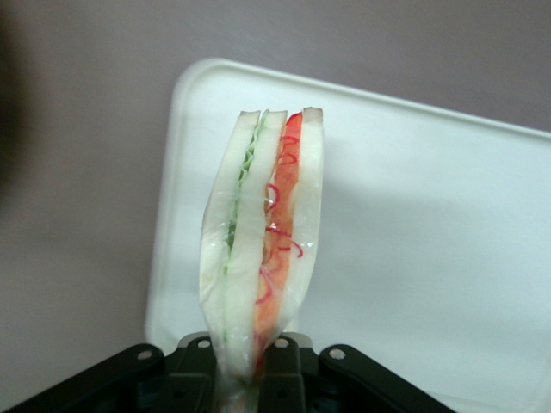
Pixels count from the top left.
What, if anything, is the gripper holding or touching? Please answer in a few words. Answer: A wrapped sandwich.
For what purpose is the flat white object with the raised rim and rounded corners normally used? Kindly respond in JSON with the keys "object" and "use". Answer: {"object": "tray", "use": "holding or carrying items"}
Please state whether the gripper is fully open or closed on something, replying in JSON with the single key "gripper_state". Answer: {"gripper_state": "closed on something"}
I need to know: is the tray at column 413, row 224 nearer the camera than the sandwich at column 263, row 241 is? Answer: No.
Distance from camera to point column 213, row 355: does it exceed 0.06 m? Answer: Yes.
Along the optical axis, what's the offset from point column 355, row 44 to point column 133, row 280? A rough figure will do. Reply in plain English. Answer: Point column 133, row 280 is more remote from the camera than point column 355, row 44 by 0.06 m.
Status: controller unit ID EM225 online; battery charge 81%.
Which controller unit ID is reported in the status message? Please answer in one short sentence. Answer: The reported controller unit ID is EM225.
